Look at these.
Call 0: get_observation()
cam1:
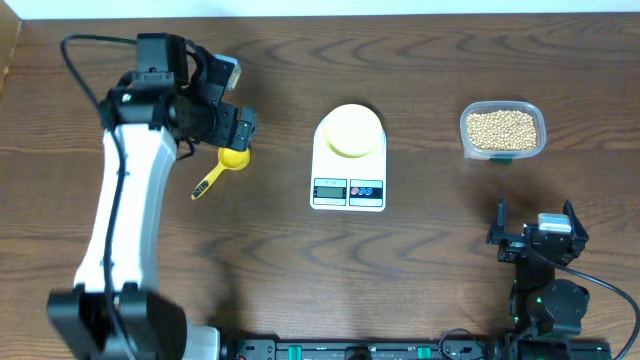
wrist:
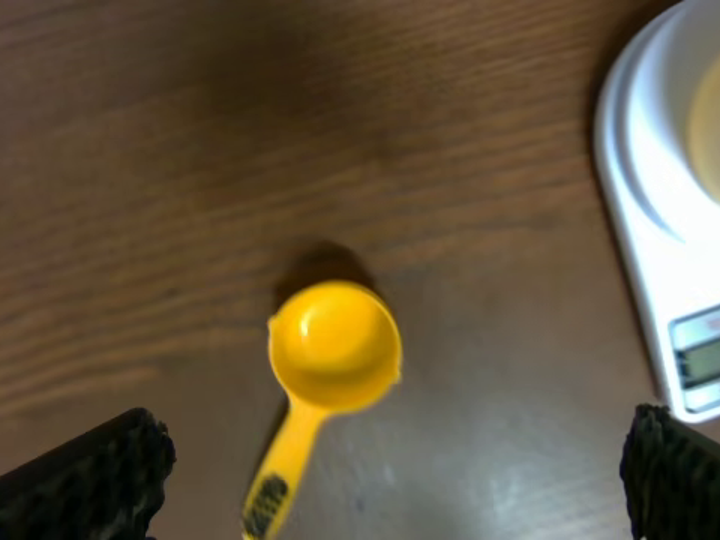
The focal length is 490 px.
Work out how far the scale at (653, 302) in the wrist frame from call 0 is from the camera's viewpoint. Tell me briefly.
Maybe 24.7 cm.
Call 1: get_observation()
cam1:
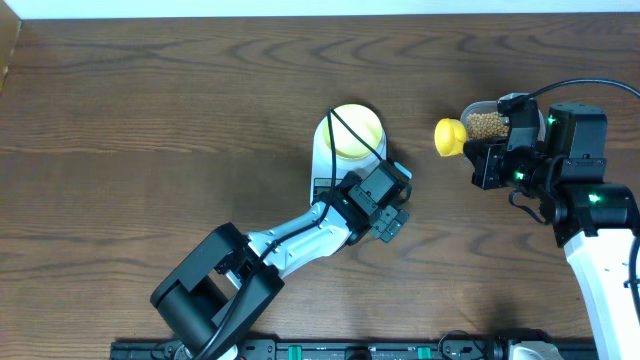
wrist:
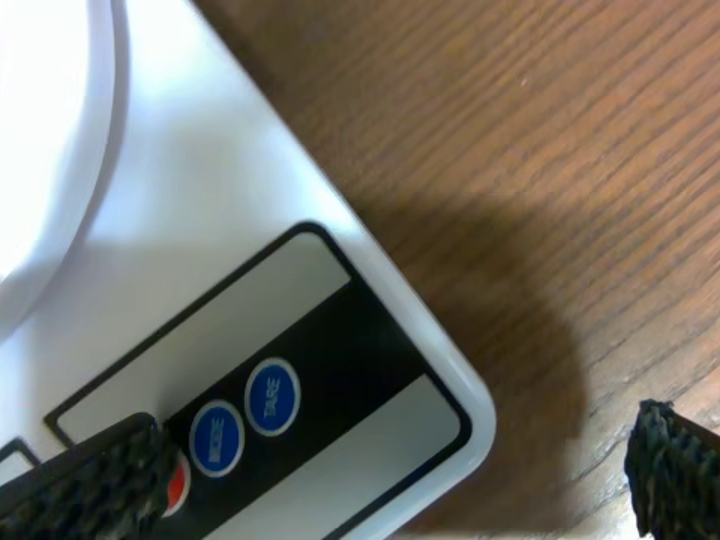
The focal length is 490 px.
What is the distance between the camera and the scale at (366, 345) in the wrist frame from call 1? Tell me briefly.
9.7 cm from the camera.
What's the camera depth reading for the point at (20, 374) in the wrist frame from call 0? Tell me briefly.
Roughly 27.8 cm from the viewpoint.
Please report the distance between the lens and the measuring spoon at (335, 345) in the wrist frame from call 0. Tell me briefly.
It's roughly 27.0 cm from the lens.
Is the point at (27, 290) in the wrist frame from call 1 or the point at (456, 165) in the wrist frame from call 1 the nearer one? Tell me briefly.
The point at (27, 290) in the wrist frame from call 1 is closer.
